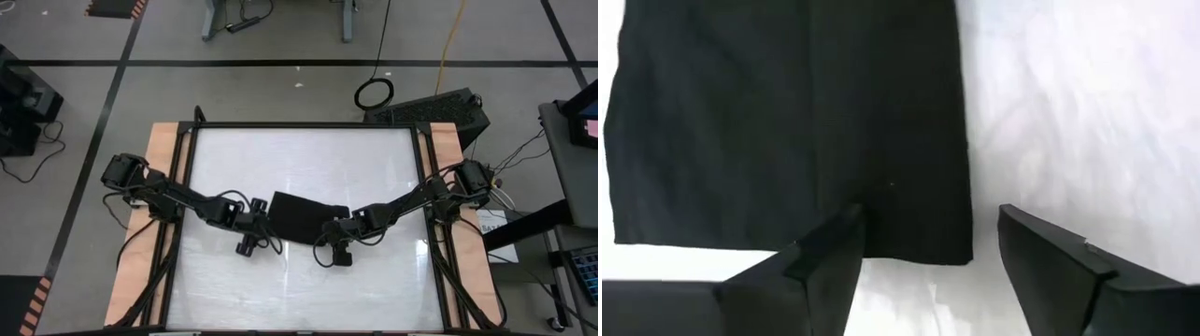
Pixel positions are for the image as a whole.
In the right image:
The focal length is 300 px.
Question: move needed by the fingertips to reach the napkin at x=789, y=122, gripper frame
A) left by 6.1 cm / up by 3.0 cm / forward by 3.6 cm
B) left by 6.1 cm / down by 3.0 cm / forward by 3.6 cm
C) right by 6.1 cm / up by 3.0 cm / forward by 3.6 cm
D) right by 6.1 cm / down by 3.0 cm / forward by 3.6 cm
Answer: A)

